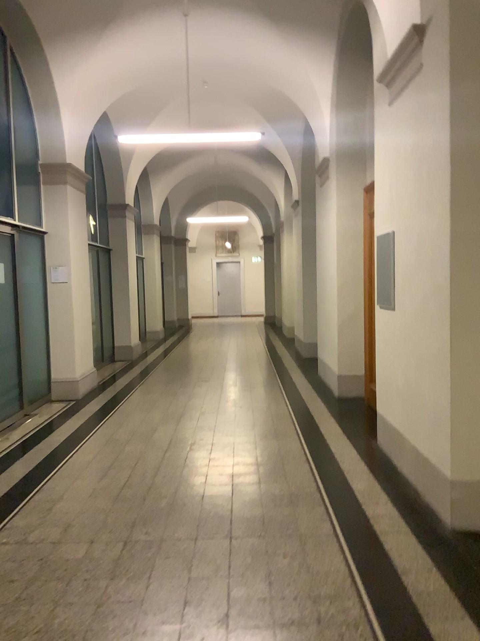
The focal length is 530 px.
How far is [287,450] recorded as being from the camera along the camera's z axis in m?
4.52

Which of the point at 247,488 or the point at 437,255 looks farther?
the point at 247,488

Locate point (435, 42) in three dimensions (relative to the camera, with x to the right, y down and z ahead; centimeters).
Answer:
(116, -160, 315)

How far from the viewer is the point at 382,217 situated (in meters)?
4.33

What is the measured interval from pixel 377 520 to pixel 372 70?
11.7 feet

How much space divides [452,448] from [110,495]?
2.27m

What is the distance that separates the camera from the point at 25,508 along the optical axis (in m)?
3.51

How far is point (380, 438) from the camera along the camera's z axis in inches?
186

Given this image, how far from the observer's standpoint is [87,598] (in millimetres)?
2504

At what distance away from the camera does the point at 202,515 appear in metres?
3.34

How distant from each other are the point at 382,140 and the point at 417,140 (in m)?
0.96

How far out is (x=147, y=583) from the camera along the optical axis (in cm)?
261

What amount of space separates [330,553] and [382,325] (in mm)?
2210

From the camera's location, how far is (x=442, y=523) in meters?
3.11

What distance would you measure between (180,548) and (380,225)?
2.91 m

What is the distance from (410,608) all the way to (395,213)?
104 inches

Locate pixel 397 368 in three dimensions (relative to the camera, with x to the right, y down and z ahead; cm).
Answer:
(122, 42, 408)

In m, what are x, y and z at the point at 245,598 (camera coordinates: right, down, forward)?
(0.03, 1.32, 2.47)

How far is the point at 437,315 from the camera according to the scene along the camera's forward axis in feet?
10.3
